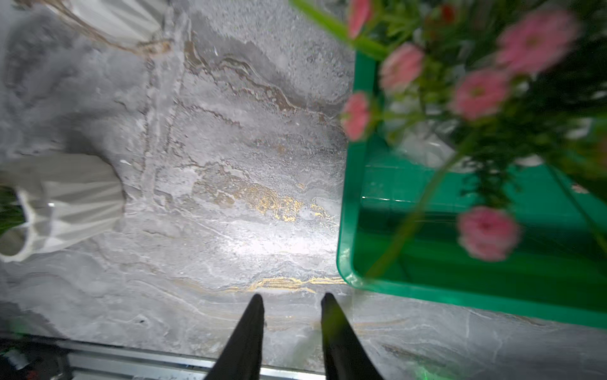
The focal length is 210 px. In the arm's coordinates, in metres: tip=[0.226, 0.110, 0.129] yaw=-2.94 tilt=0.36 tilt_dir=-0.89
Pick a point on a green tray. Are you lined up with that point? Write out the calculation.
Green tray: pixel (544, 264)
Going straight down, the gripper lands at: (317, 222)
Gap right in the image ≈ 0.189 m
Gap up in the image ≈ -0.018 m
Image right, in the arm's axes = (cos(yaw), sin(yaw)) = (cos(-2.94), sin(-2.94)) = (-0.980, -0.200)
Image up, in the arm's axes = (-sin(yaw), cos(yaw)) = (0.200, -0.980)
Move = gap right × image right + gap up × image up = 0.189 × (-0.980, -0.200) + (-0.018) × (0.200, -0.980) = (-0.189, -0.020) m
Goal = tip + move = (0.226, 0.110) + (-0.189, -0.020) = (0.037, 0.090) m
Length of the move = √((-0.189)² + (-0.020)²) = 0.190 m
Lined up (within 0.02 m)? 0.190 ≥ 0.02, so no
